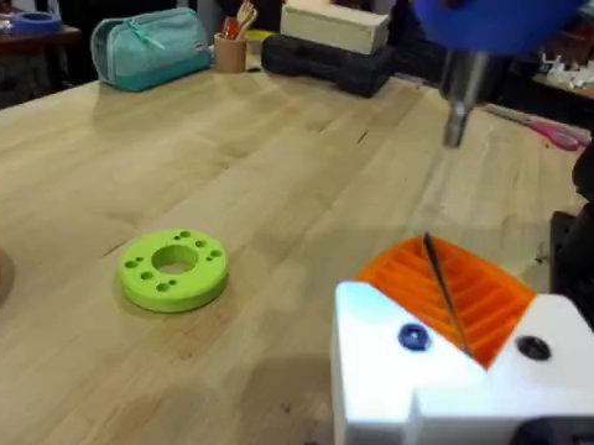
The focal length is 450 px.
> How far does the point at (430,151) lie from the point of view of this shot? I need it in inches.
25.9 inches
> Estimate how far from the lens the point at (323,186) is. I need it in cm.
53.7 centimetres
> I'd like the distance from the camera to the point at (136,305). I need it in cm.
35.3 centimetres
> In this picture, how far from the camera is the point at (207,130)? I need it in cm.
61.9 centimetres
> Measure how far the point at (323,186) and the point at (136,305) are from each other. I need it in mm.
264 millimetres
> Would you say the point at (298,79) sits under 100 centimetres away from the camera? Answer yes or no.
Yes
